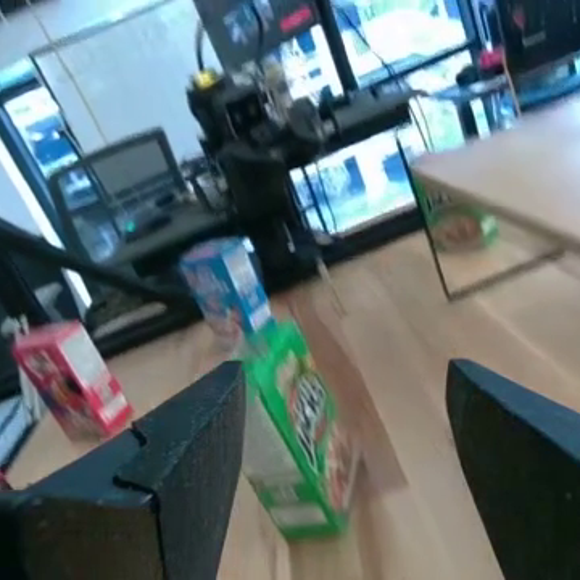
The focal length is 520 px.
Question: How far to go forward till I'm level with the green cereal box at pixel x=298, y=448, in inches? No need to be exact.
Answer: 6

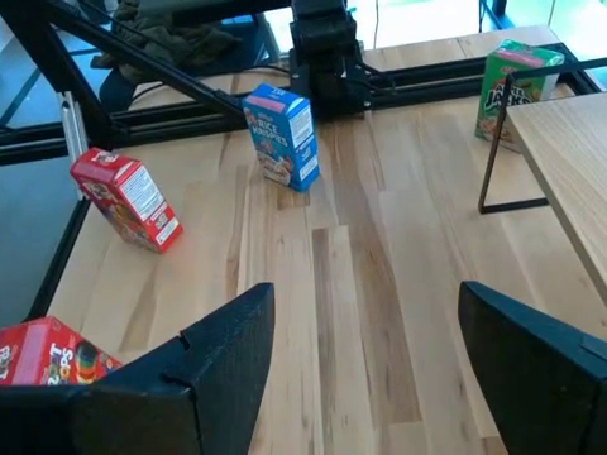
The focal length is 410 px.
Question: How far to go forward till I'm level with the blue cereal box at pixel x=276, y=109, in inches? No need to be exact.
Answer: 15

